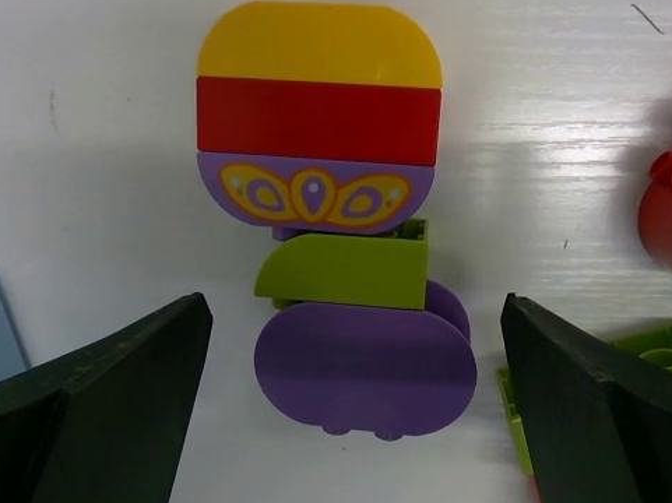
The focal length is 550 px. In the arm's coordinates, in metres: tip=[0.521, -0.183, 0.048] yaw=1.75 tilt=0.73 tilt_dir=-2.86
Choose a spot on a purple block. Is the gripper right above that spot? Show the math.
Purple block: at (259, 194)
Going straight down, the gripper lands at: (354, 305)
Offset right in the picture ≈ -0.025 m
Offset up in the picture ≈ 0.031 m
Picture right, in the arm's axes = (cos(yaw), sin(yaw)) = (cos(1.75), sin(1.75)) = (-0.178, 0.984)
Picture up, in the arm's axes = (-sin(yaw), cos(yaw)) = (-0.984, -0.178)
Move = offset right × picture right + offset up × picture up = -0.025 × (-0.178, 0.984) + 0.031 × (-0.984, -0.178) = (-0.026, -0.030) m
Target = tip + move = (0.521, -0.183) + (-0.026, -0.030) = (0.495, -0.213) m
Length of the move = √((-0.026)² + (-0.030)²) = 0.040 m
Lined up (within 0.02 m)? 0.040 ≥ 0.02, so no
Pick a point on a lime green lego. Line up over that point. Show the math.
Lime green lego: at (377, 271)
Going straight down, the gripper lands at: (354, 305)
Offset right in the picture ≈ 0.007 m
Offset up in the picture ≈ 0.010 m
Picture right, in the arm's axes = (cos(yaw), sin(yaw)) = (cos(1.75), sin(1.75)) = (-0.178, 0.984)
Picture up, in the arm's axes = (-sin(yaw), cos(yaw)) = (-0.984, -0.178)
Move = offset right × picture right + offset up × picture up = 0.007 × (-0.178, 0.984) + 0.010 × (-0.984, -0.178) = (-0.011, 0.005) m
Target = tip + move = (0.521, -0.183) + (-0.011, 0.005) = (0.510, -0.178) m
Length of the move = √((-0.011)² + 0.005²) = 0.012 m
Lined up already (within 0.02 m)? 0.012 < 0.02, so yes
